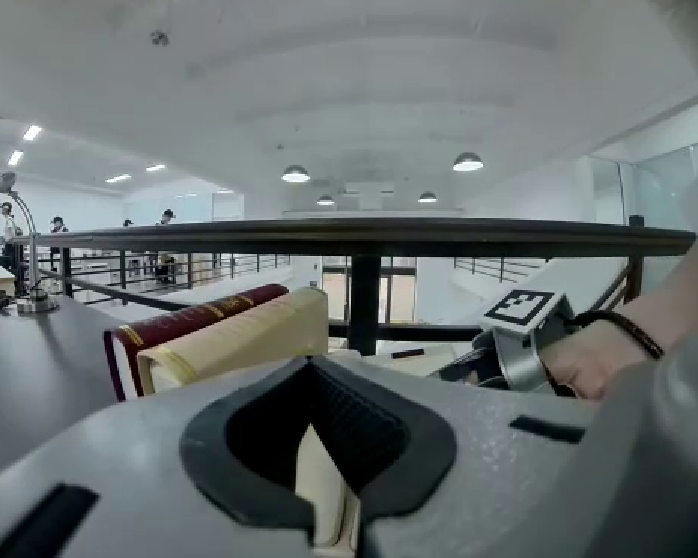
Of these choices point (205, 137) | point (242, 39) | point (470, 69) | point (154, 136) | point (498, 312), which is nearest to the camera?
point (498, 312)

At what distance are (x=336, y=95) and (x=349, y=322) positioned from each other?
4080 millimetres

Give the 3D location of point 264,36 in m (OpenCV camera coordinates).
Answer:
(-0.940, -3.073, 1.787)

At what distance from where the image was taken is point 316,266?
7.399 meters

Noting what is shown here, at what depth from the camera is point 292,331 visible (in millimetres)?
196

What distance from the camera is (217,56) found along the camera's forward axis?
188.5cm

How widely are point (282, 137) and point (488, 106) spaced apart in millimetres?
4127

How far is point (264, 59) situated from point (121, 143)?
2.382 meters

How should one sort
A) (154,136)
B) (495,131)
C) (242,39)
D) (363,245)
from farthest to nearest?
(495,131) → (154,136) → (242,39) → (363,245)

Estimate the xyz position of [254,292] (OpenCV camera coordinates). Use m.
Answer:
(-0.110, 0.018, 0.254)

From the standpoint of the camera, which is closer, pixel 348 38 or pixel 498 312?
pixel 498 312

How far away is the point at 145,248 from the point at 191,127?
3.816m

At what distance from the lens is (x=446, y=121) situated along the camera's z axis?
3757 millimetres

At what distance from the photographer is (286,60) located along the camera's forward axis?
2259 mm

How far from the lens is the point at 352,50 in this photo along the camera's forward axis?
2.228 m

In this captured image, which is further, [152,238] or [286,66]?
[286,66]

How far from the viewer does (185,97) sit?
225.8 cm

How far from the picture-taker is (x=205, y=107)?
2.680 meters

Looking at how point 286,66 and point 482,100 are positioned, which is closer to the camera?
point 286,66

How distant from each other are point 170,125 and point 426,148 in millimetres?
5132

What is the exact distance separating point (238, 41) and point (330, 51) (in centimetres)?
126.9

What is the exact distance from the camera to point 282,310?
0.198 metres

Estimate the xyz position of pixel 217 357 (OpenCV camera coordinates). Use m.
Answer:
(-0.072, 0.047, 0.113)
